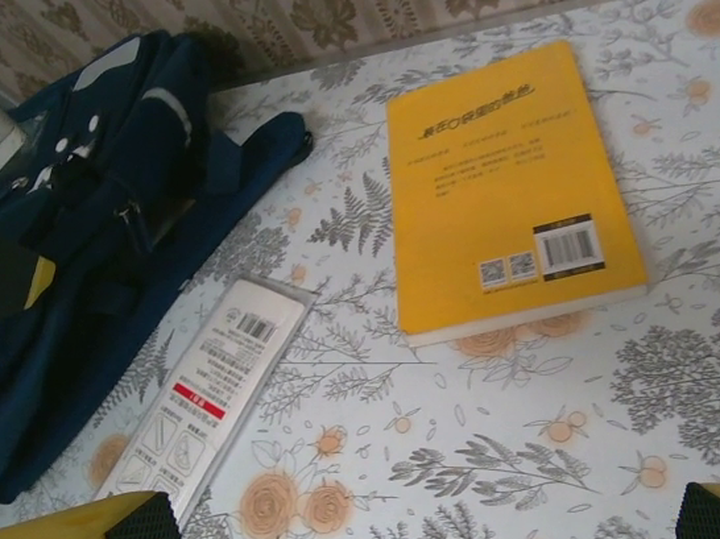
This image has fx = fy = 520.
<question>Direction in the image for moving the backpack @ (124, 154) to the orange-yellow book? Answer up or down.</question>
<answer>Down.</answer>
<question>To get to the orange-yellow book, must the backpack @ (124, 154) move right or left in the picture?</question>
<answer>Right.</answer>
